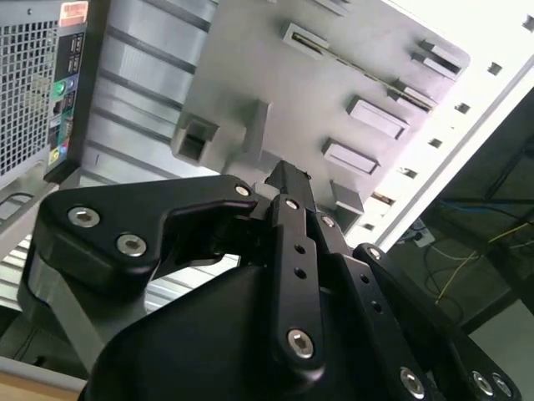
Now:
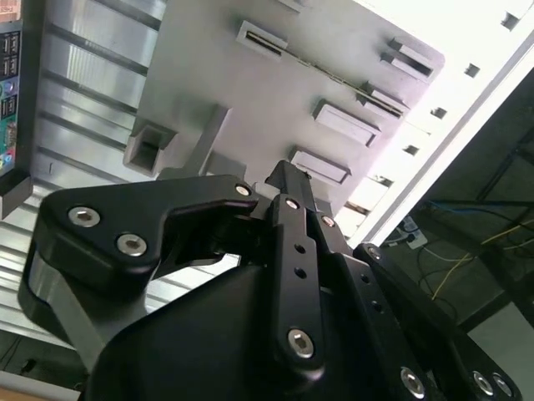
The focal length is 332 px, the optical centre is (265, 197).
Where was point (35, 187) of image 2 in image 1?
[82, 178]
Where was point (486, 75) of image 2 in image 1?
[507, 74]
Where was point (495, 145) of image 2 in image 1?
[502, 145]
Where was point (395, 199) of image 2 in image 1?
[417, 190]
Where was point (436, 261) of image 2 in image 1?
[443, 260]
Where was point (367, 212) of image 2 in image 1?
[392, 202]
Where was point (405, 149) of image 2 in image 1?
[430, 143]
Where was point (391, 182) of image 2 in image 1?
[415, 173]
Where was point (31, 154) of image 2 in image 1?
[82, 146]
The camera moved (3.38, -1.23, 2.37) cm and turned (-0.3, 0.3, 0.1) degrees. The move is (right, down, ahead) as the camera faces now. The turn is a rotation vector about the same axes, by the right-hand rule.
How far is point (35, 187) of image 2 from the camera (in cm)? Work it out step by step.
Same point in image 1: (82, 178)
Lens distortion: small
Without the rotation = (82, 178) rotated by (0.3, -0.3, -0.1) degrees = (80, 177)
Disparity in x = 80 − 35 = 45 px
Pixels from centre = 80 − 265 = -185 px
Depth = (focal length × move right − pixels from centre × move ahead) / disparity = (332 × 3.38 − (-185) × 2.37) / 45 = (1122.16 − (-438.45)) / 45 = 1560.61 / 45 = 34.7 cm
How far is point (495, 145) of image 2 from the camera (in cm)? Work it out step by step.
Same point in image 1: (502, 145)
Lens distortion: small
Without the rotation = (502, 145) rotated by (0.3, -0.3, -0.1) degrees = (499, 143)
Disparity in x = 499 − 495 = 4 px, too small to triangulate
Depth by eye ≈ 111.7 cm
